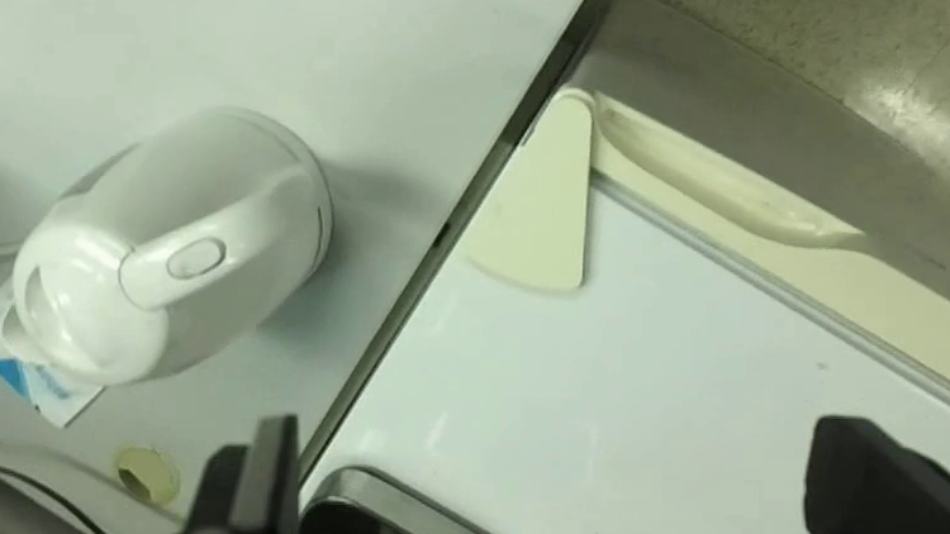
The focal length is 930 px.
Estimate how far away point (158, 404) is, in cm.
92.0
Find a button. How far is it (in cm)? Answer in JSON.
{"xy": [202, 254], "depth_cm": 60.1}
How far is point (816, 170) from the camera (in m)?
0.680
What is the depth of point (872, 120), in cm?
132.7
